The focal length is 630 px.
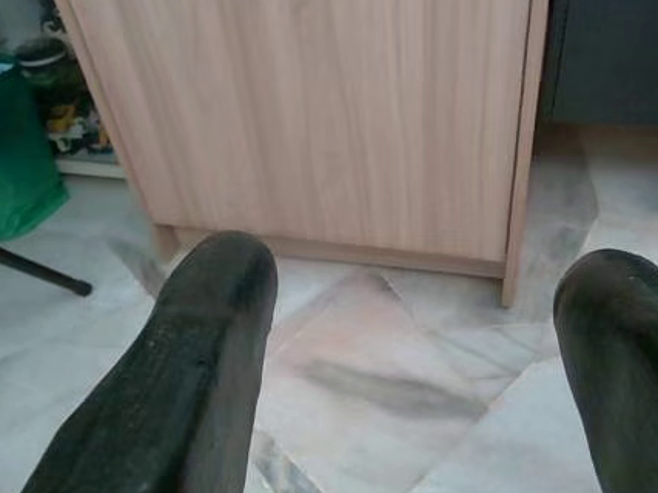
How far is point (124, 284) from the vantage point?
1026 millimetres

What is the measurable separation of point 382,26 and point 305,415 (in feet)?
1.577

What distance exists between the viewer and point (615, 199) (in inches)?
42.27

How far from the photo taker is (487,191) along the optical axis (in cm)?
77.9

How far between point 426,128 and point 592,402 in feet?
2.228

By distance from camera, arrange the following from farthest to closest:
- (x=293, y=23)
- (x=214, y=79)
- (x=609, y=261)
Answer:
(x=214, y=79)
(x=293, y=23)
(x=609, y=261)

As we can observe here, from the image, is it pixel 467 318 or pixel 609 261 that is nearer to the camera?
pixel 609 261

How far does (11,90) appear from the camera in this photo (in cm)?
112.0

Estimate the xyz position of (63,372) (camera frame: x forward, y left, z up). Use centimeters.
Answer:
(90.0, 37.3, -17.8)

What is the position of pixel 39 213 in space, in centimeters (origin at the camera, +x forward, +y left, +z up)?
(118.4, 53.4, 6.1)

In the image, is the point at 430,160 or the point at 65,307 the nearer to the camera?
the point at 430,160

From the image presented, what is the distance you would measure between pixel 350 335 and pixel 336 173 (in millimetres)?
234

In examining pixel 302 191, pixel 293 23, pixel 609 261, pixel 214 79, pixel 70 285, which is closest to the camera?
pixel 609 261

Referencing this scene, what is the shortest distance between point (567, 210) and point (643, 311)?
41.61 inches

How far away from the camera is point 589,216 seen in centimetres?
104.2

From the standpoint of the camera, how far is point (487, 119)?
0.714 metres

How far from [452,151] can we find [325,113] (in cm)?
16.3

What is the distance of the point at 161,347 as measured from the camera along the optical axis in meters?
0.070

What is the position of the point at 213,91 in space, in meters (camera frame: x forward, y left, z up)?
(0.801, 0.146, 0.197)

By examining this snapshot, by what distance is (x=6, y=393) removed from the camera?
885 mm

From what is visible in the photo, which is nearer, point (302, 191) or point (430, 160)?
point (430, 160)

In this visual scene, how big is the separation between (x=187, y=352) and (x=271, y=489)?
2.333 ft

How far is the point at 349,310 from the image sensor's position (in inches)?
36.54
